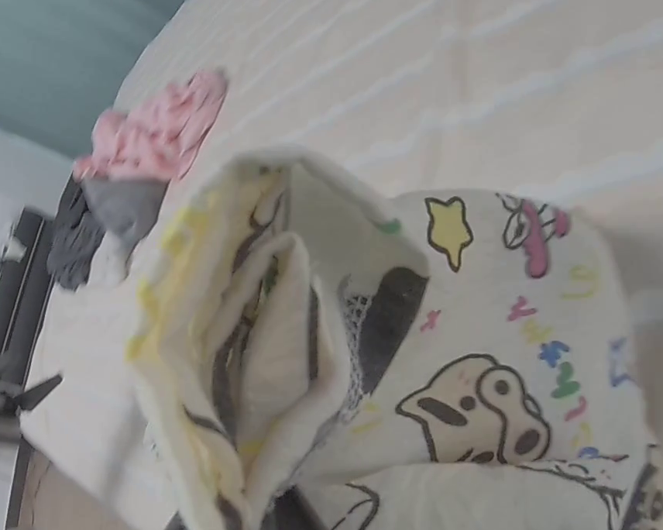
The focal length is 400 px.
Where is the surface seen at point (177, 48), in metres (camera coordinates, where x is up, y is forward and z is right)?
(0.610, 0.974, -0.404)

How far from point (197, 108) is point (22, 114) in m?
2.255

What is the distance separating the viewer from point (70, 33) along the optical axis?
1.475m

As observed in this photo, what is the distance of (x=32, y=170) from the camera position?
2.182 meters

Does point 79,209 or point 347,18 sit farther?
point 79,209

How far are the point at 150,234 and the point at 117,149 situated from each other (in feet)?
0.543

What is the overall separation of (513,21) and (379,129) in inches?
5.41

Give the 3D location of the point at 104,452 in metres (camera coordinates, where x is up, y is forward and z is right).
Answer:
(-0.281, 0.489, -0.319)

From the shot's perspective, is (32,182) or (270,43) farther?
(32,182)

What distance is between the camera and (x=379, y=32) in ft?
1.246

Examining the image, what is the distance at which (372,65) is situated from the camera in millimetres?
371

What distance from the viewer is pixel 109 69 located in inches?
67.81

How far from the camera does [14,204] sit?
209.8 cm

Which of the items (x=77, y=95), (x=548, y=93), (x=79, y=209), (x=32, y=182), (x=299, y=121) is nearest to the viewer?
(x=548, y=93)

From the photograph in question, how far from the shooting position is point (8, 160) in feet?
6.743

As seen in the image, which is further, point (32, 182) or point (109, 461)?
point (32, 182)

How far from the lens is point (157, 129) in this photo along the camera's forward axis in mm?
612

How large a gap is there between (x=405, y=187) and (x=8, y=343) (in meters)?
2.604

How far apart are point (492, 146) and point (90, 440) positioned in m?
0.666

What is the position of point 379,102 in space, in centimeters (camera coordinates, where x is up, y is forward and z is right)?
(14.3, 34.8, 4.7)

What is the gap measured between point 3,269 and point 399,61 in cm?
269.5

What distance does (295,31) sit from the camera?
1.652ft

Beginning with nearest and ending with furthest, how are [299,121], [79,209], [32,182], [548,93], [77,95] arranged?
1. [548,93]
2. [299,121]
3. [79,209]
4. [77,95]
5. [32,182]
